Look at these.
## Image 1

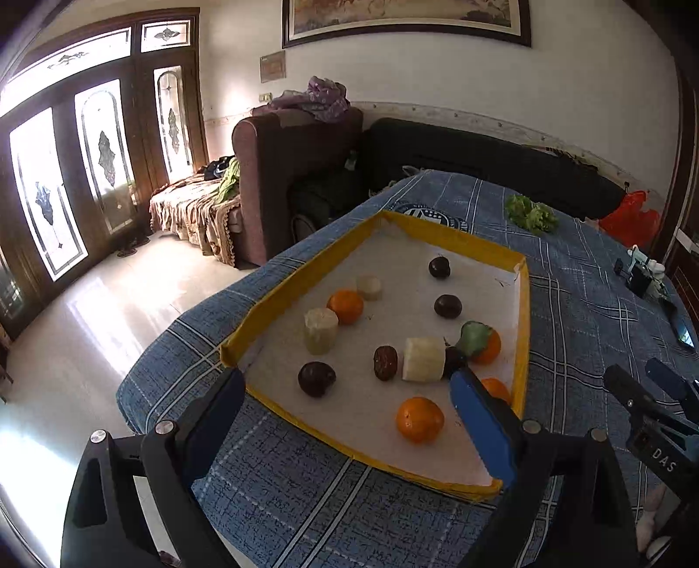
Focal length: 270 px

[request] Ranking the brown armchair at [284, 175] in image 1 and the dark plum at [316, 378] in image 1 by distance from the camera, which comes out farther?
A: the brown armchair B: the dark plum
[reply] A
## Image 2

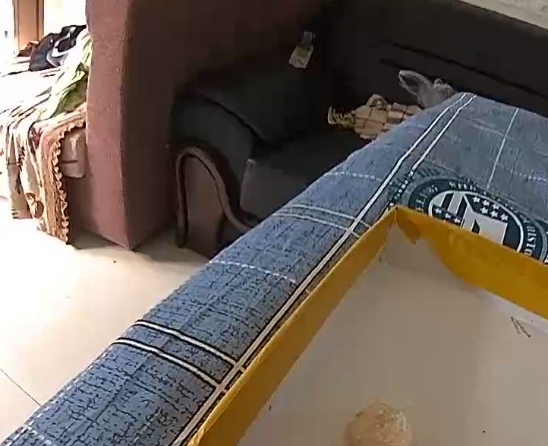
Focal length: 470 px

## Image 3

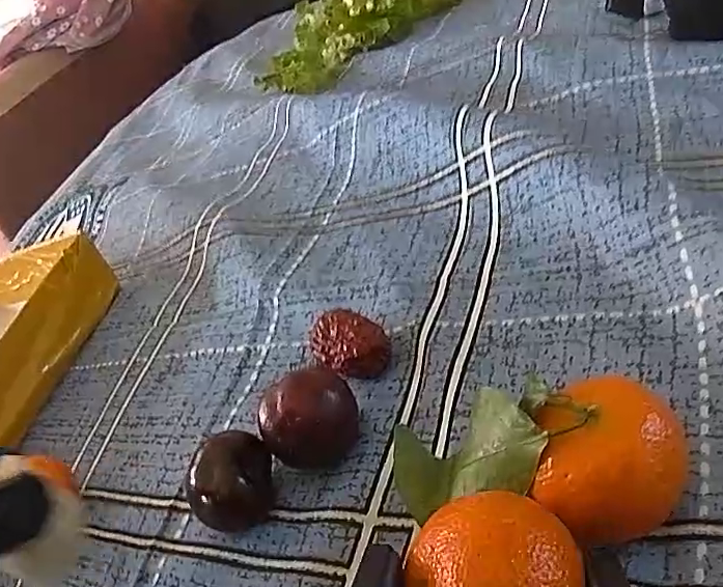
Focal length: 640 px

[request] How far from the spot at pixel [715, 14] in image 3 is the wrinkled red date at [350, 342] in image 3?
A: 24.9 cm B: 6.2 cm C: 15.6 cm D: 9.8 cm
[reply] A
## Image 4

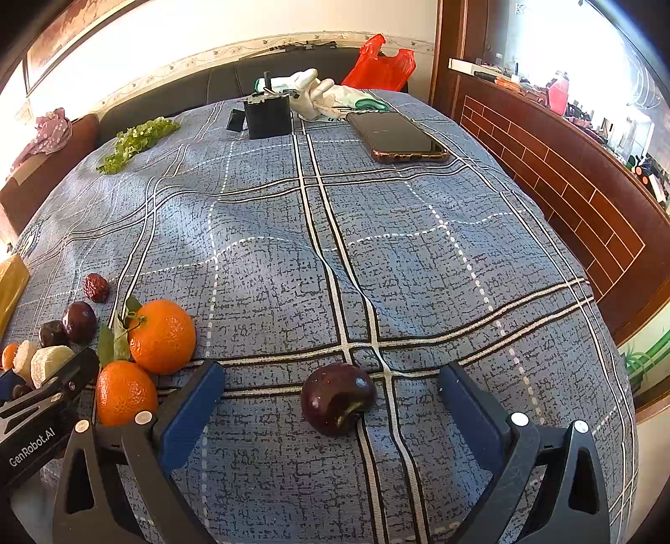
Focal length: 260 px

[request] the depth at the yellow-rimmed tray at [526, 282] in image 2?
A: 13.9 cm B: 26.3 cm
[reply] B
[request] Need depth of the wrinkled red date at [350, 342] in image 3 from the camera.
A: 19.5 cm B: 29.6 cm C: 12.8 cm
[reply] A
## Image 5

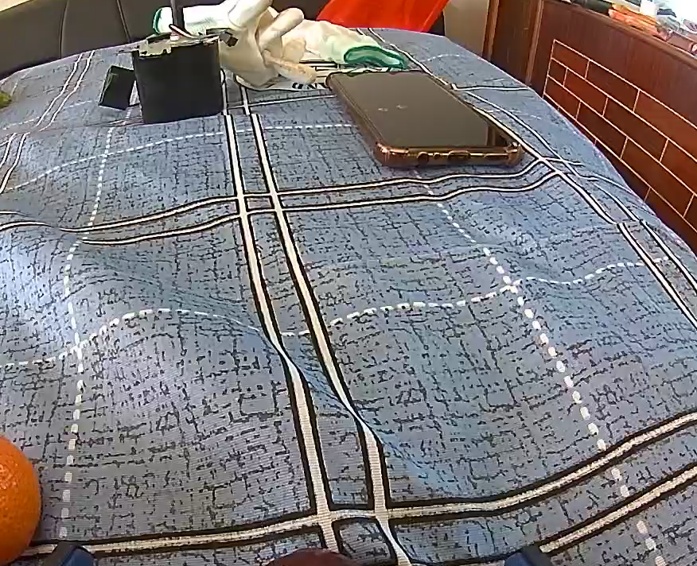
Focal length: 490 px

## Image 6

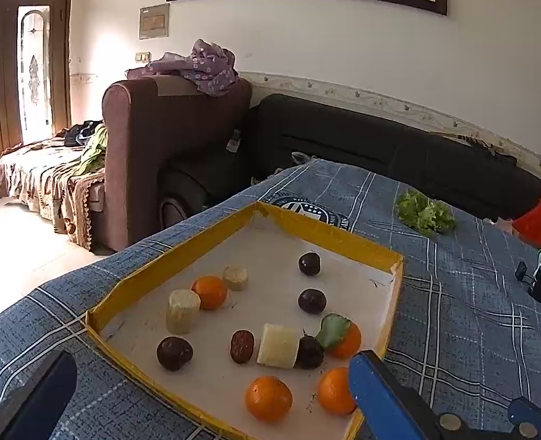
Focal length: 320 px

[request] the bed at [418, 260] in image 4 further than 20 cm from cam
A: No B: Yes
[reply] A
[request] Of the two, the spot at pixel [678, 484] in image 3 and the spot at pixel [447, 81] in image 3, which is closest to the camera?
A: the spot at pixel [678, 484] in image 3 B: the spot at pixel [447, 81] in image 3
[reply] A
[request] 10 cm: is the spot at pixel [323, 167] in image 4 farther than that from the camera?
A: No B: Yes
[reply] B
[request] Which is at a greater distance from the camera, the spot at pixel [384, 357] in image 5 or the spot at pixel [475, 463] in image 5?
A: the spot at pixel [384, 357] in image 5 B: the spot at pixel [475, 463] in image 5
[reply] A
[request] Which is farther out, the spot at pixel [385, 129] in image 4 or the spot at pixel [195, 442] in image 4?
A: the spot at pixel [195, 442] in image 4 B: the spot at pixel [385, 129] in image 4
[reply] B
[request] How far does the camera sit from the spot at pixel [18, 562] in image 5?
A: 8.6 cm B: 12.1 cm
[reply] A
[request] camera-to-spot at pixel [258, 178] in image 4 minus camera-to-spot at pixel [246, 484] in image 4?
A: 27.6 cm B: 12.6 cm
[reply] B
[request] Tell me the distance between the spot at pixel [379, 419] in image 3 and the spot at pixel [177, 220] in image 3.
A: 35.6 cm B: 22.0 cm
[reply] B
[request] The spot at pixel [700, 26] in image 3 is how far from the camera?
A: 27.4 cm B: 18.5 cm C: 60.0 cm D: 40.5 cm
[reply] A
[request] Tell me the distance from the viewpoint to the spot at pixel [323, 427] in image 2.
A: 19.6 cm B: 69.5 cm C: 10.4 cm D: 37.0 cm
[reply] A
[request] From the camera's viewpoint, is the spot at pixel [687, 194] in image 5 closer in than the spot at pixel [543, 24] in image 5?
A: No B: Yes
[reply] B
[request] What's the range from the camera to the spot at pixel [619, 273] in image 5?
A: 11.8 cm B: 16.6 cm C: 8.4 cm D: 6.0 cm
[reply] B
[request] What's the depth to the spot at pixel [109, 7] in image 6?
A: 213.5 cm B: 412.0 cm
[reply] A
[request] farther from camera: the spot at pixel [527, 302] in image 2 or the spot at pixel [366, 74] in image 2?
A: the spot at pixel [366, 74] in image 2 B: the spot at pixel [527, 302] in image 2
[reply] A
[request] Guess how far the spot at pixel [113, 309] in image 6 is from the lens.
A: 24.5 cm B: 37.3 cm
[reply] A
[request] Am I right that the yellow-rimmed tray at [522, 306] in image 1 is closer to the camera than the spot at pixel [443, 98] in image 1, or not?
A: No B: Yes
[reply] B
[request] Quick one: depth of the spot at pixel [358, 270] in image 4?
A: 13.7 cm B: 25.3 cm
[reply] A
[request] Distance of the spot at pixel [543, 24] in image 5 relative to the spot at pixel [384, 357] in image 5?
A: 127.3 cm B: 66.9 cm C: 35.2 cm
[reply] A
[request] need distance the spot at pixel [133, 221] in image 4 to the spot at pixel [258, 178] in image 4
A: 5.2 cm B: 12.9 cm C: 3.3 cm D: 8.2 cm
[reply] B
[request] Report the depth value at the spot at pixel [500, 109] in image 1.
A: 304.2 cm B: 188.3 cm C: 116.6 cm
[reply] C
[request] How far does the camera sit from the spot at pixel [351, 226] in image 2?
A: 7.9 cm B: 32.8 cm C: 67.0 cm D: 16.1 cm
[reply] B
